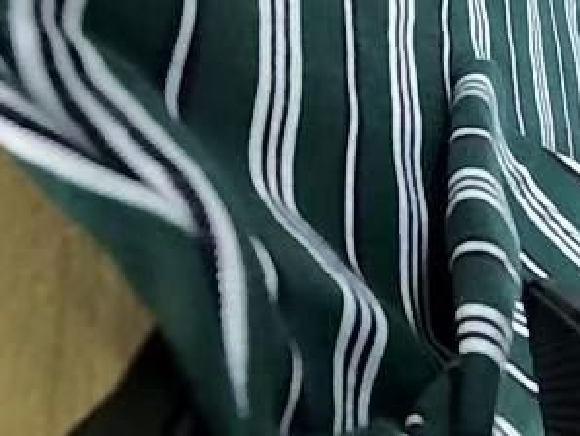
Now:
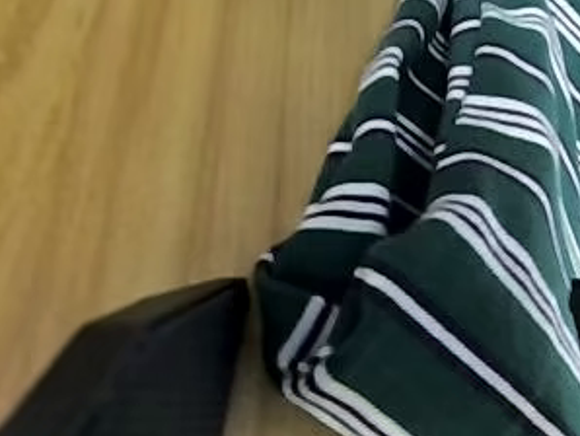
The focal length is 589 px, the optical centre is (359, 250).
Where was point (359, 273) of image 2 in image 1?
moved
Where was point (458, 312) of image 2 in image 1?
moved
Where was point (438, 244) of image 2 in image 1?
moved
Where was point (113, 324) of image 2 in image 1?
on the gripper
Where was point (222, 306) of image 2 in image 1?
on the gripper
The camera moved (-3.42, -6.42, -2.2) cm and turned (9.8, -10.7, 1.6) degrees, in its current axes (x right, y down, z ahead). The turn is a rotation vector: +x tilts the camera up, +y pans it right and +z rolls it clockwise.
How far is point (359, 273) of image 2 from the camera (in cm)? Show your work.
Same point in image 1: it moved, so can't triangulate
Depth ~ 9.1 cm
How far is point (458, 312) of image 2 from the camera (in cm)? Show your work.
Same point in image 1: it moved, so can't triangulate
Depth ~ 9.3 cm
